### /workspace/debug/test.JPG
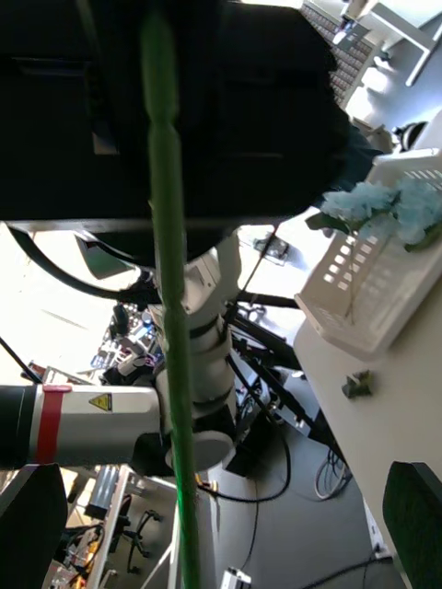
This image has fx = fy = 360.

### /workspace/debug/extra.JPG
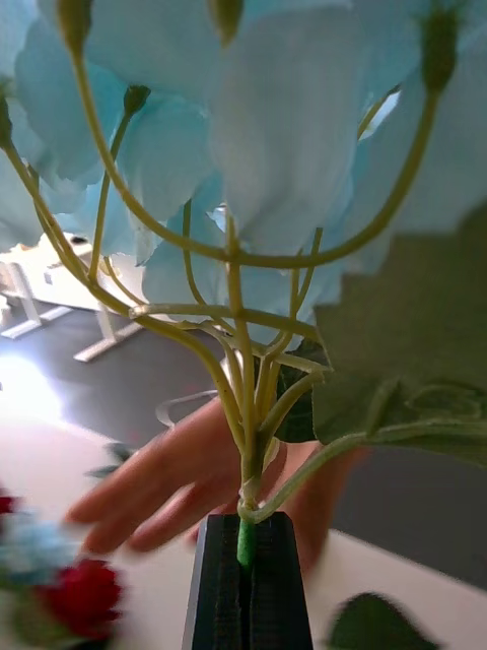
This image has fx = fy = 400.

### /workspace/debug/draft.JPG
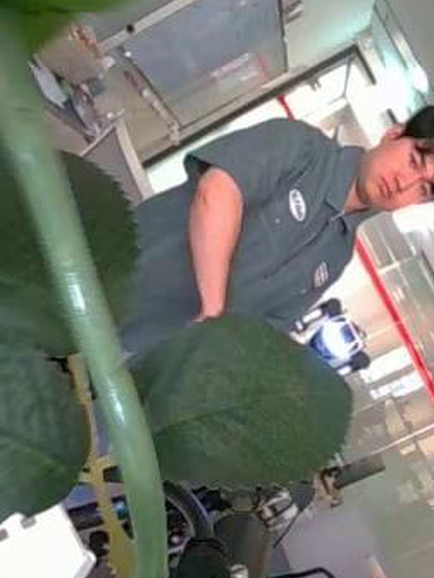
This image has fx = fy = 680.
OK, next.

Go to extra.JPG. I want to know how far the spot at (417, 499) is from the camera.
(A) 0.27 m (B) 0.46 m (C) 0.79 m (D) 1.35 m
D
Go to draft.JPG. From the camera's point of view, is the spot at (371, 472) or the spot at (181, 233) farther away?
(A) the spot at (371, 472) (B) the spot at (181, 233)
A
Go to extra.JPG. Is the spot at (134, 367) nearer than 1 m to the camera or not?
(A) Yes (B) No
B
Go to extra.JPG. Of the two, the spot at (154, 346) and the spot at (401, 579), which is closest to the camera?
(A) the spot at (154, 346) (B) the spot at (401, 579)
B
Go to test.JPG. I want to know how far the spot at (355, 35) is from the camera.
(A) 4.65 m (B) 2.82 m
B
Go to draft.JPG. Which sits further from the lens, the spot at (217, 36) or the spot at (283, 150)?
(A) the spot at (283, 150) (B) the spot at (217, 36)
B
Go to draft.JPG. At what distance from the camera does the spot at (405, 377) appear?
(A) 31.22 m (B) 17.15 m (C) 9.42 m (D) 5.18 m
D
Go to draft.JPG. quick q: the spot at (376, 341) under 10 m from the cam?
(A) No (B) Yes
B
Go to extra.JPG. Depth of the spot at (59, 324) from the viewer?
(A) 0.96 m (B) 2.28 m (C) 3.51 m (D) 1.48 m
C
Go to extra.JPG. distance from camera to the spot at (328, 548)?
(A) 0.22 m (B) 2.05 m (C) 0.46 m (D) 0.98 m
C
